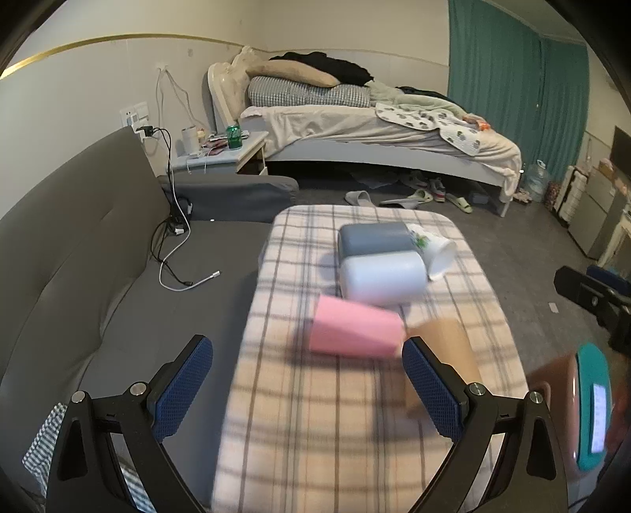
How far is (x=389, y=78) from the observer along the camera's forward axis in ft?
6.538

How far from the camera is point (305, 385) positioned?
9.85 inches

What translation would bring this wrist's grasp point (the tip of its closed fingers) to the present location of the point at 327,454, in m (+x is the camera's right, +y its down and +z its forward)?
(0.021, 0.150, 0.062)

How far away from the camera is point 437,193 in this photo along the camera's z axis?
1495mm

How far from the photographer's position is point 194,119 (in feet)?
3.528

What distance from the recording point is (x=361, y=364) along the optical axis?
0.265 meters

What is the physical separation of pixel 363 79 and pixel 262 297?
1.746 m

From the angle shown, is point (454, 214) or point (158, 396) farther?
point (454, 214)

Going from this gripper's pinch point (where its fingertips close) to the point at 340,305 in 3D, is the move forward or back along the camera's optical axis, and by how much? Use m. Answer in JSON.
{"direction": "forward", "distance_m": 0.126}

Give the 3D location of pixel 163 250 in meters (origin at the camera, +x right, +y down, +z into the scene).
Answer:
(-0.496, -0.067, 0.737)

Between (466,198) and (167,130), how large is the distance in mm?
2033

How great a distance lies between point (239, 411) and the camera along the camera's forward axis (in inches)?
8.90

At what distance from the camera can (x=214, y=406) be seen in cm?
40.4

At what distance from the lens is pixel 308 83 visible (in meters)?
1.257

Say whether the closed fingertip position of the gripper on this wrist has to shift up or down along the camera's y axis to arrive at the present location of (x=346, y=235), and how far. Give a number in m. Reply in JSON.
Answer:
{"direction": "up", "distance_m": 0.083}

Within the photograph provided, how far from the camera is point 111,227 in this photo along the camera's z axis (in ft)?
1.800

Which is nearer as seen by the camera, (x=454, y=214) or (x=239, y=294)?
(x=239, y=294)

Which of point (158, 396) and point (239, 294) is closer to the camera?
point (158, 396)

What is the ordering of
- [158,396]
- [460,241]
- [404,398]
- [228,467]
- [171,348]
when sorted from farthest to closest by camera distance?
[171,348]
[460,241]
[404,398]
[228,467]
[158,396]

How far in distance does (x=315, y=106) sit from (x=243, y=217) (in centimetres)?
97.7

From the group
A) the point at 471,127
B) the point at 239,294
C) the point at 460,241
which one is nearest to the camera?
the point at 460,241

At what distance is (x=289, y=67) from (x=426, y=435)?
1.875 meters

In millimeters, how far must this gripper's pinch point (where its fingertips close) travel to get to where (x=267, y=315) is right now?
198

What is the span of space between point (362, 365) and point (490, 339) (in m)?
0.200

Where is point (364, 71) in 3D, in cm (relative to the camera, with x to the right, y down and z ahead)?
(42.4, -144.0, 128.6)

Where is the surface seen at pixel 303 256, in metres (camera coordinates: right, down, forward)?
(-0.006, -0.022, 0.401)

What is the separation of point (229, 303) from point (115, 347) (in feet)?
1.164
